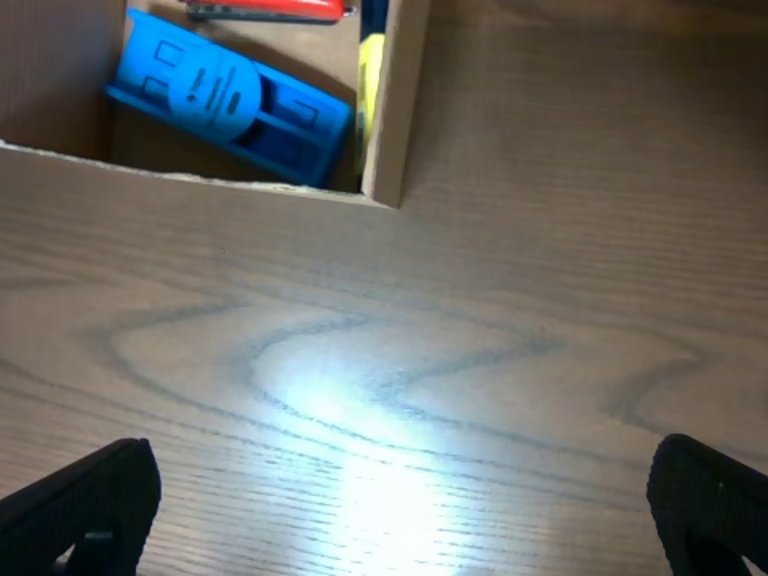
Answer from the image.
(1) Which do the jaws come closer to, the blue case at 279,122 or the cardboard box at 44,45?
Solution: The blue case
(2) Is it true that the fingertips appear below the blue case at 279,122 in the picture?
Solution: Yes
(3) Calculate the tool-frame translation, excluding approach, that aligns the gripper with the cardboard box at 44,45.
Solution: Left 18.3 cm, up 7.4 cm
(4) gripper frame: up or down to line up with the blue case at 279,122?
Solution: Up
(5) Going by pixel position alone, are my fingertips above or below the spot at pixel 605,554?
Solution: Above
